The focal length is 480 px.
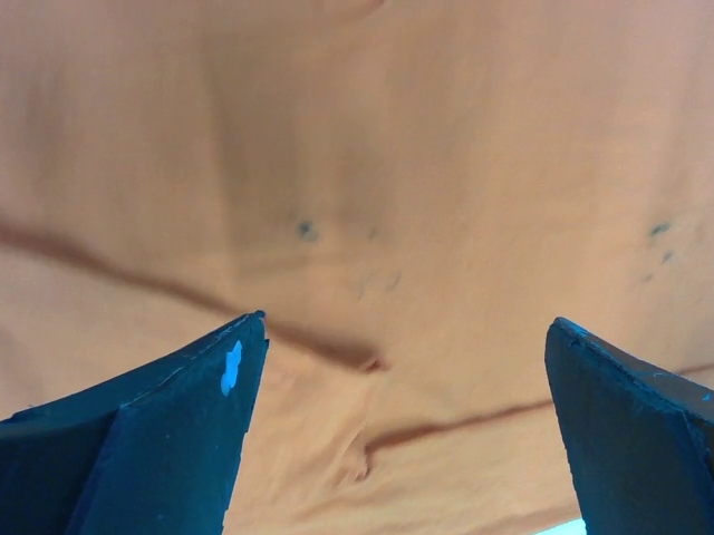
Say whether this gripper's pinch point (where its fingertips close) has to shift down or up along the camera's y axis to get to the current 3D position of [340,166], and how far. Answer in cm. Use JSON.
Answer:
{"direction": "up", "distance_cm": 5.7}

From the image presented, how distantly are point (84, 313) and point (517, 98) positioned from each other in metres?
0.182

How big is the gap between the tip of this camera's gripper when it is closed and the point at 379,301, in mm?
61

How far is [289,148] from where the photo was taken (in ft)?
0.570

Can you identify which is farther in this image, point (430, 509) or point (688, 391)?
point (430, 509)

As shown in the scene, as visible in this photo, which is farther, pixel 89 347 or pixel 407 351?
pixel 407 351

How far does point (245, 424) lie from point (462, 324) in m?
0.123

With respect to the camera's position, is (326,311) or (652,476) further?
(326,311)

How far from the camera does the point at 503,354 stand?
0.244m

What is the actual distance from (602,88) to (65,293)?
226 mm

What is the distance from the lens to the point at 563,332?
0.417 ft

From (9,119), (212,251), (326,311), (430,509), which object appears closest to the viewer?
(9,119)

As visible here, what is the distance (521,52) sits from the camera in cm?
18.4

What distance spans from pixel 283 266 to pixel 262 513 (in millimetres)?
130

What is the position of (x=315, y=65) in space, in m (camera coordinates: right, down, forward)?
(-0.014, -0.069, 0.165)

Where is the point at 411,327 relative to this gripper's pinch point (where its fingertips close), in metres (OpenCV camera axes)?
(0.011, 0.008, 0.071)

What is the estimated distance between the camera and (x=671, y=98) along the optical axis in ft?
0.698

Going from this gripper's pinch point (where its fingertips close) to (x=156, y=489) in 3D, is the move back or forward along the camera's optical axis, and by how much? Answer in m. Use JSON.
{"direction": "back", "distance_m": 0.058}

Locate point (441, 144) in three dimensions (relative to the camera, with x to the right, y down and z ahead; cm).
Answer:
(3.4, -4.9, 18.9)

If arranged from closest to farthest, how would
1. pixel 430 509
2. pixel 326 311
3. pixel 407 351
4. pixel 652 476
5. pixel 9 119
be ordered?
pixel 652 476 < pixel 9 119 < pixel 326 311 < pixel 407 351 < pixel 430 509

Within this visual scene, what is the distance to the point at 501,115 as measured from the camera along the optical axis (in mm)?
192

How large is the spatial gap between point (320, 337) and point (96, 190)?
9.9cm

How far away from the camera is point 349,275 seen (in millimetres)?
200

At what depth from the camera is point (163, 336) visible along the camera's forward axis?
188 mm

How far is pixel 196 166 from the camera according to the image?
16.8 cm

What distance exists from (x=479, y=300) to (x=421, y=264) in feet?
0.126

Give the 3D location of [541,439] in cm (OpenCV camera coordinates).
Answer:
(11.2, 10.4, 28.1)
